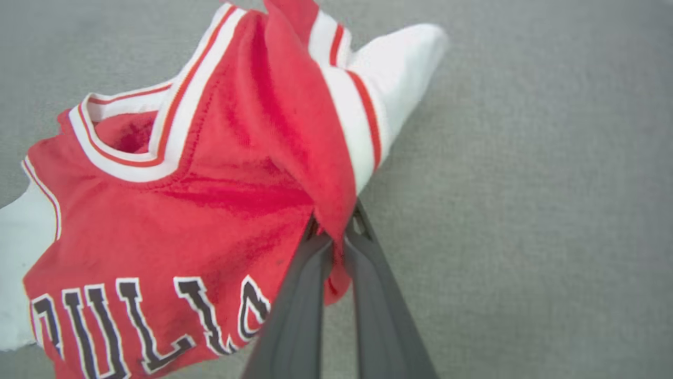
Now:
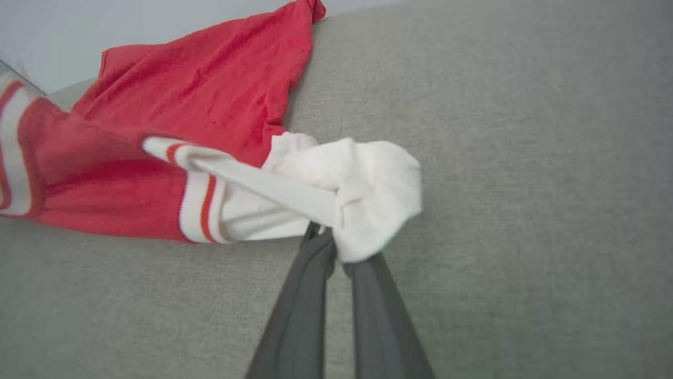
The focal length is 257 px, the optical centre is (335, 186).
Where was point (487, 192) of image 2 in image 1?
[540, 253]
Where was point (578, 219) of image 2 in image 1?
[603, 288]
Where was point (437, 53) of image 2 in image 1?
[519, 76]
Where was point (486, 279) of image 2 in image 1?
[525, 327]
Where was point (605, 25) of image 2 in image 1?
out of view
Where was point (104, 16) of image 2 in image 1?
out of view
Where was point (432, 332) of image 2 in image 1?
[477, 361]
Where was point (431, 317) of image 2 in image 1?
[478, 350]
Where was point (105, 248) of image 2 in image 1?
hidden
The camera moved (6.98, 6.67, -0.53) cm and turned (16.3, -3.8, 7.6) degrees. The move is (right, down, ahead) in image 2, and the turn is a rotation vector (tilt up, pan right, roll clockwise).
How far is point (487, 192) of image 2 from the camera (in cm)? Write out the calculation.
Match in image 1: (540, 253)
Lens distortion: too large to triangulate
Depth ~ 14.8 cm
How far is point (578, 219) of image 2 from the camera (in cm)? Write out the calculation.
Match in image 1: (603, 288)
Lens distortion: too large to triangulate
Depth ~ 13.2 cm
